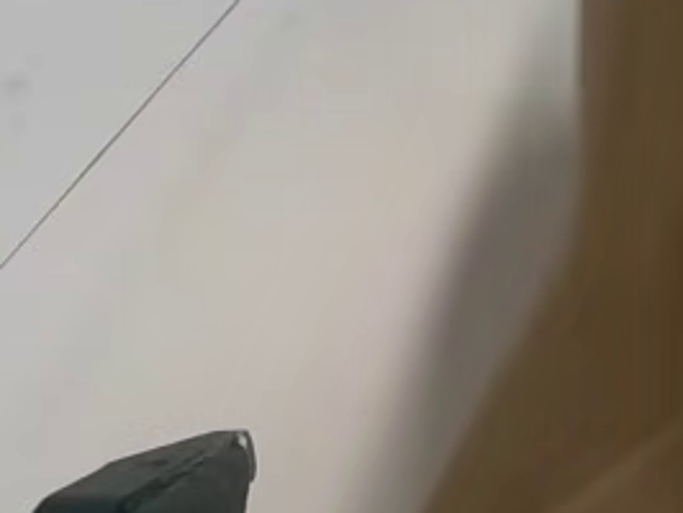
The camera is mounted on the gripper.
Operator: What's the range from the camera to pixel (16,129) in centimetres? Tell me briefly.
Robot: 32 centimeters.
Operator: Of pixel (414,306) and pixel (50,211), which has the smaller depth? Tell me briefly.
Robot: Looks like pixel (414,306).
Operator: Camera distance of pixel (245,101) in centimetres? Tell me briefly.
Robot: The depth is 32 centimeters.
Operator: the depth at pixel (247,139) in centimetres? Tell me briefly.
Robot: The camera is 31 centimeters from pixel (247,139).
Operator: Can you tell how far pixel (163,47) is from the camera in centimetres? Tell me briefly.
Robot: 35 centimeters, roughly.
